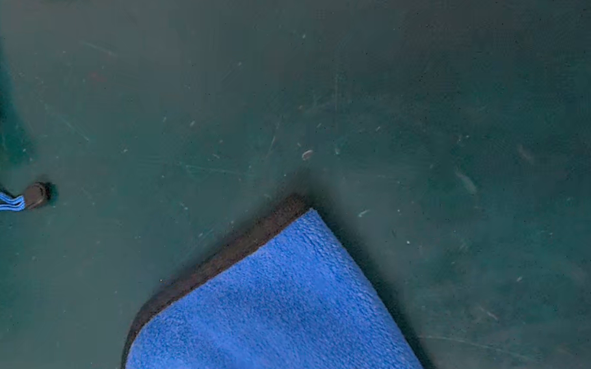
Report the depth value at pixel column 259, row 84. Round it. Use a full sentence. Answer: The scene depth at pixel column 259, row 84 is 22 cm.
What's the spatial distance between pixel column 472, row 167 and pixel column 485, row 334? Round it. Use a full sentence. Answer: The estimated distance from pixel column 485, row 334 to pixel column 472, row 167 is 7 cm.
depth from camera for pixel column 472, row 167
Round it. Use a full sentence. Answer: The range from the camera to pixel column 472, row 167 is 19 cm.
